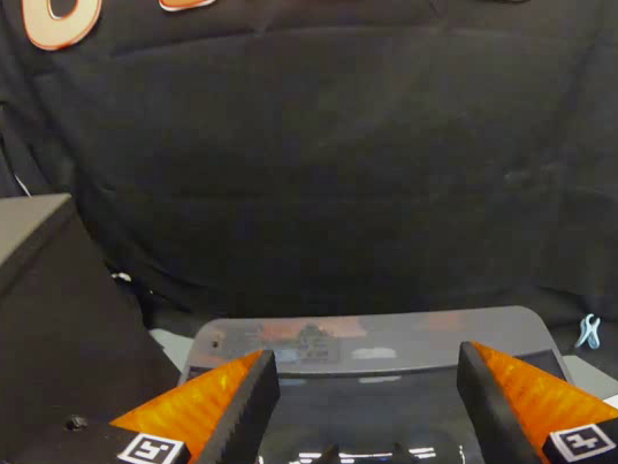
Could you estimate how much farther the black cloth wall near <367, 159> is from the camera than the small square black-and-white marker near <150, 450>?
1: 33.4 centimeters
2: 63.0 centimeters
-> 2: 63.0 centimeters
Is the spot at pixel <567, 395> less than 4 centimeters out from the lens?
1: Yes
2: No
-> 2: No
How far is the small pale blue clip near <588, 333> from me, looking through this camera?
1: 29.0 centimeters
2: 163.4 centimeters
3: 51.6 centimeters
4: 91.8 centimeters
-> 4: 91.8 centimeters
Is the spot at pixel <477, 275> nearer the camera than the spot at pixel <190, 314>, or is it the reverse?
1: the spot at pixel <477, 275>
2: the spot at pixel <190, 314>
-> 1: the spot at pixel <477, 275>
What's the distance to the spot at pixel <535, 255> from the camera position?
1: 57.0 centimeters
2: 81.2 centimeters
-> 2: 81.2 centimeters
